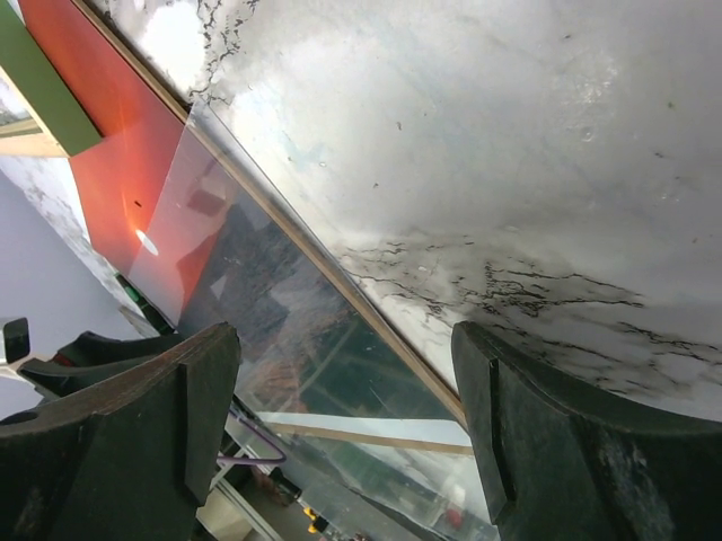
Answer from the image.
**Question:** Which one is less deep in the scene, pixel (477,493) or pixel (109,450)?
**Answer:** Pixel (109,450)

**Question:** What is the distance between the camera and pixel (489,244)? A rough figure will do. Spell it out.
**Answer:** One hundred eighteen millimetres

**Question:** How far into the scene is pixel (560,71), counting from the camera? A rough figure will do. Spell it out.
**Answer:** Seventy-nine millimetres

**Question:** Guess how far pixel (373,397) is from the lens. A rough figure will do. Spell it out.
**Answer:** Two hundred forty-nine millimetres

